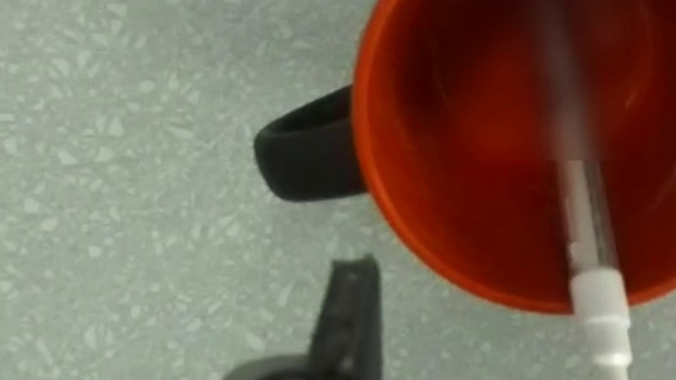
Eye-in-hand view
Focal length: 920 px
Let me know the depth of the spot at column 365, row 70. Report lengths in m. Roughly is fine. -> 0.18 m
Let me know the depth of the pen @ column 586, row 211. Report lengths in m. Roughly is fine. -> 0.19 m
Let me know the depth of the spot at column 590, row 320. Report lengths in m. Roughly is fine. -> 0.18 m
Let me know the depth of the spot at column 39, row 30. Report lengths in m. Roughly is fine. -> 0.28 m
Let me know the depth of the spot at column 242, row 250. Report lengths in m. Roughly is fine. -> 0.29 m
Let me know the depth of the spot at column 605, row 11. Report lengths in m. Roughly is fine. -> 0.24 m
